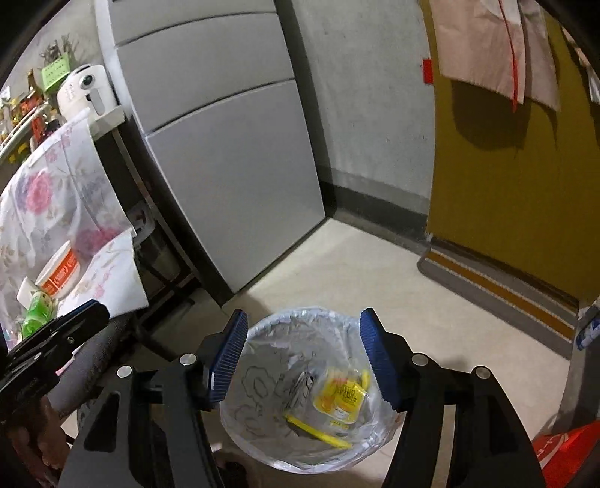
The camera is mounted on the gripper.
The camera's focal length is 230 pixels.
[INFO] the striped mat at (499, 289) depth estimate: 22.1 inches
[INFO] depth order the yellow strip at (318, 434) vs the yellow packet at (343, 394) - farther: the yellow packet
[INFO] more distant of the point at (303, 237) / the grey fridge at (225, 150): the point at (303, 237)
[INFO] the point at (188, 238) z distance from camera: 26.5 inches
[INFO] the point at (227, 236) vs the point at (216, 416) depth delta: 7.1 inches
